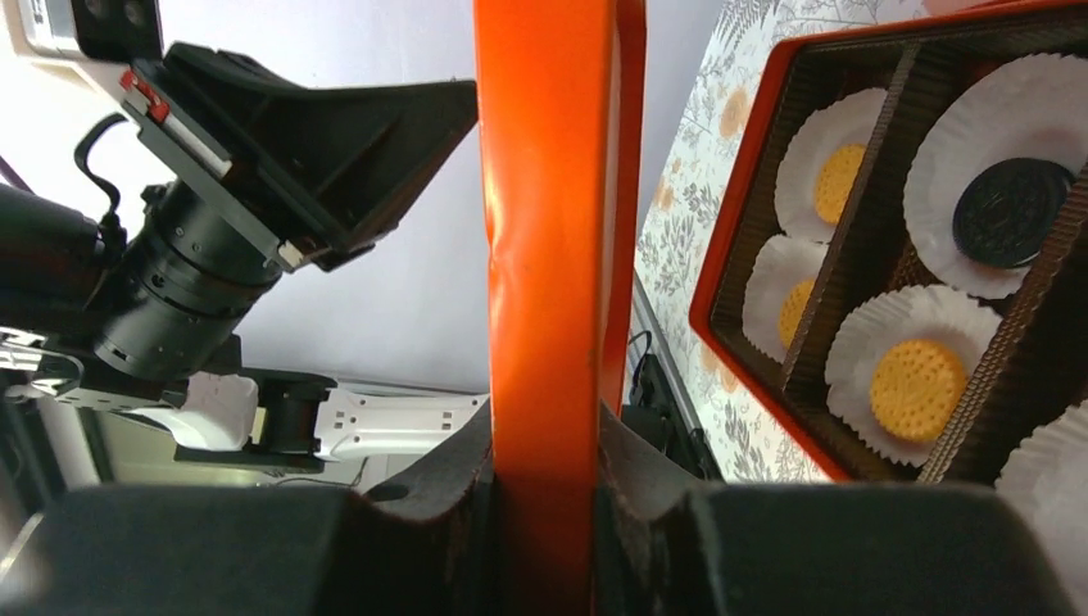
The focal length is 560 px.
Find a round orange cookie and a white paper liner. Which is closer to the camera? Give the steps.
Round orange cookie: at (919, 379), depth ≈ 26.6 cm
White paper liner: at (1018, 118), depth ≈ 23.7 cm
Comparison: 23.7 < 26.6
Answer: white paper liner
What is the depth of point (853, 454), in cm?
27.3
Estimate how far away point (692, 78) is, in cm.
63.8
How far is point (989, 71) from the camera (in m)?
0.255
